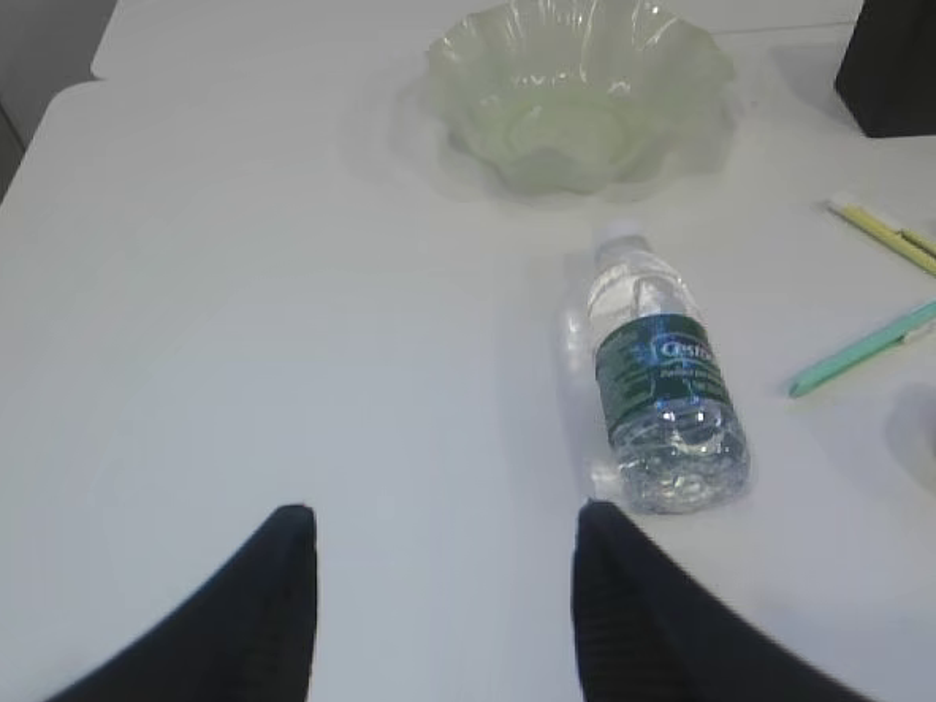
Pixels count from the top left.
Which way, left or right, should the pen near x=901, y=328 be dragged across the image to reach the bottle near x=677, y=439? left
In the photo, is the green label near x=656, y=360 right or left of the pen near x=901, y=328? left
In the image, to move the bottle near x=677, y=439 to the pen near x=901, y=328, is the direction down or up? up
